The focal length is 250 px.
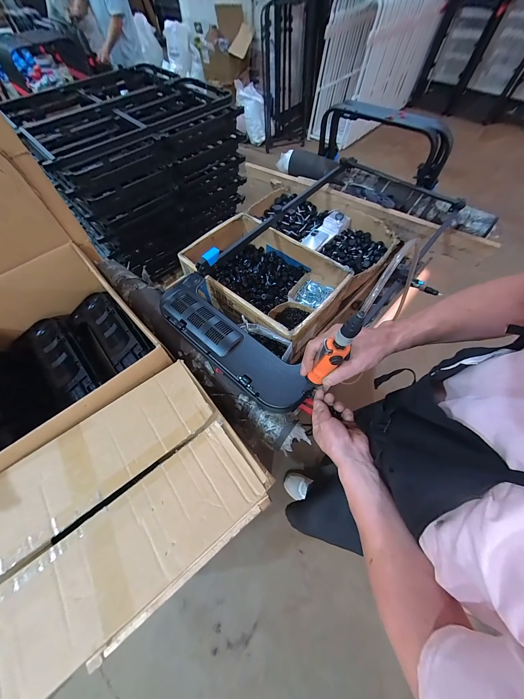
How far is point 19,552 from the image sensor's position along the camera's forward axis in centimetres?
41.3

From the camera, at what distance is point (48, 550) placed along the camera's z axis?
1.383ft

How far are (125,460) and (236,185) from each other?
6.396 feet

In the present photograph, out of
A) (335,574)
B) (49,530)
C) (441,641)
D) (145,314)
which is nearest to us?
(441,641)

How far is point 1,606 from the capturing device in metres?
0.38

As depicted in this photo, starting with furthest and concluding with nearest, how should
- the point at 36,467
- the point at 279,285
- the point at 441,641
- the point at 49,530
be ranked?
the point at 279,285
the point at 36,467
the point at 49,530
the point at 441,641

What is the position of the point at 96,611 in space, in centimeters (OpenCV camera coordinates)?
(-26.0, 40.3, 38.3)

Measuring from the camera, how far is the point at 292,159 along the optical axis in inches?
47.08

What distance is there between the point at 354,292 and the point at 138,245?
149.3 cm

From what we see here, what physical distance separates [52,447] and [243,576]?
108.0 centimetres

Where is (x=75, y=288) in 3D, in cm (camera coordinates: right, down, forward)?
(-67.2, -22.2, 84.3)

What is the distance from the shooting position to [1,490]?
454 mm

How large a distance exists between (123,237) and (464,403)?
1900 mm

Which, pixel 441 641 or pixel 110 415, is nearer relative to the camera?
pixel 441 641

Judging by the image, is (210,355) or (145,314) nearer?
(210,355)

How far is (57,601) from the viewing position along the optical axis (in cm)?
38.7

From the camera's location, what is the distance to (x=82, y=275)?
2.724 feet

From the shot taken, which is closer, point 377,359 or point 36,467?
point 377,359

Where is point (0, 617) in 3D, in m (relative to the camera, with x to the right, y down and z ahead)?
(-0.408, 0.413, 0.375)

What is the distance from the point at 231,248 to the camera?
830 millimetres

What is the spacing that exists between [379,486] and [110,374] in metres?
0.74

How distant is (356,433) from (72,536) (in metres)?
0.54

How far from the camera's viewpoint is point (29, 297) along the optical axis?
30.54 inches
